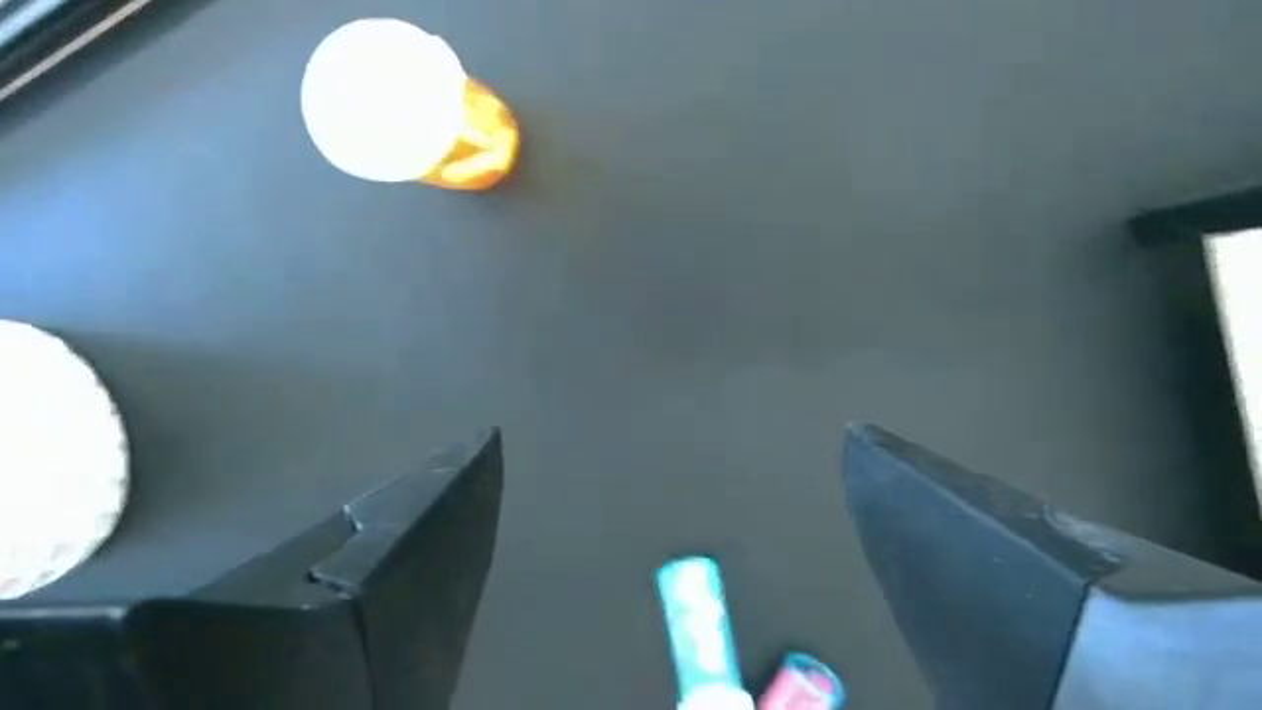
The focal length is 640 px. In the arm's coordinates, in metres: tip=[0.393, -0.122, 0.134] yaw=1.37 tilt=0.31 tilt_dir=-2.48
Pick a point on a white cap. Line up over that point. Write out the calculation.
White cap: pixel (383, 79)
Going straight down, the gripper lands at: (745, 345)
Error right in the picture ≈ -0.098 m
Error up in the picture ≈ 0.083 m
Picture right, in the arm's axes = (cos(yaw), sin(yaw)) = (cos(1.37), sin(1.37)) = (0.199, 0.980)
Picture up, in the arm's axes = (-sin(yaw), cos(yaw)) = (-0.980, 0.199)
Move = error right · picture right + error up · picture up = -0.098 · (0.199, 0.980) + 0.083 · (-0.980, 0.199) = (-0.101, -0.080) m
New position = tip + move = (0.393, -0.122) + (-0.101, -0.080) = (0.292, -0.202) m
Length of the move = √((-0.101)² + (-0.080)²) = 0.129 m
Lined up already (within 0.02 m)? 0.129 ≥ 0.02, so no
